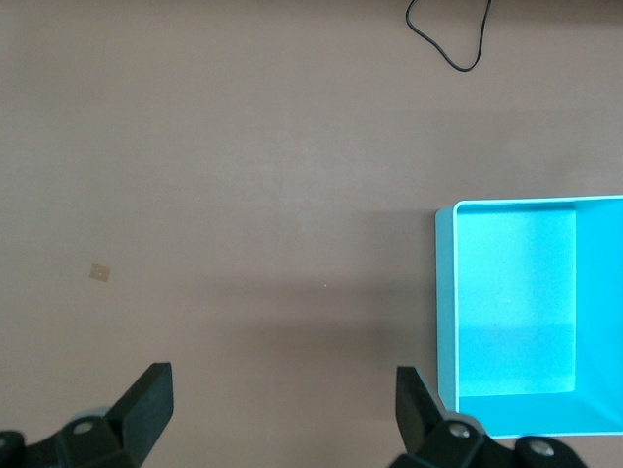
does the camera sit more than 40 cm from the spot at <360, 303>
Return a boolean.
True

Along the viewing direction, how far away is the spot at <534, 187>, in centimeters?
58.6 cm

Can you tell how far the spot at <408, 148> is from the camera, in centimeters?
58.4 cm

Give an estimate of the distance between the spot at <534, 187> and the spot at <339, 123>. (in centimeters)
31.9 cm

